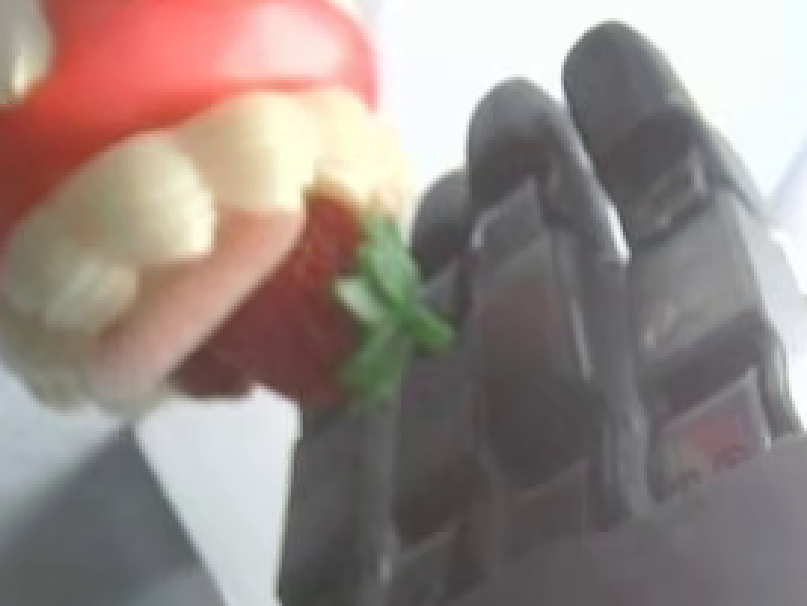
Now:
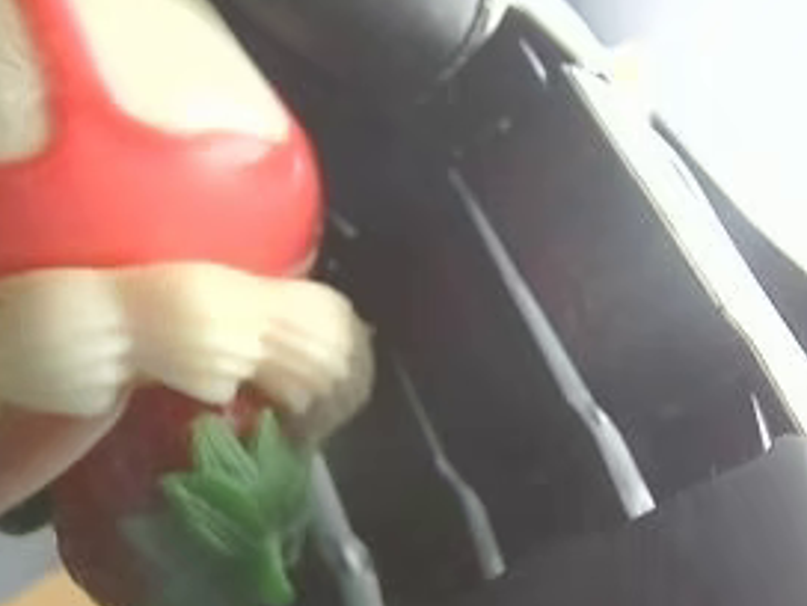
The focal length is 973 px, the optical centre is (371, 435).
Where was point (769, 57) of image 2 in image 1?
out of view
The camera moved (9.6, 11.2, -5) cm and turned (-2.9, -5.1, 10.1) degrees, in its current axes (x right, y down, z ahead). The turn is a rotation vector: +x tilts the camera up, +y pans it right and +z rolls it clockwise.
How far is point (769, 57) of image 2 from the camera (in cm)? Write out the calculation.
Match in image 1: out of view, so can't triangulate
Depth by eye ≈ 46.7 cm
